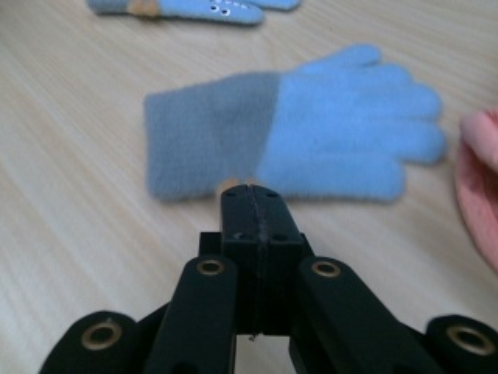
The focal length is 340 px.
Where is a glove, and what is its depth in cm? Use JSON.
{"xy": [312, 130], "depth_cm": 15.4}
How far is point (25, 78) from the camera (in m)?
0.190
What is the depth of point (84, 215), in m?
0.148
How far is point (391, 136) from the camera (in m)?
0.151
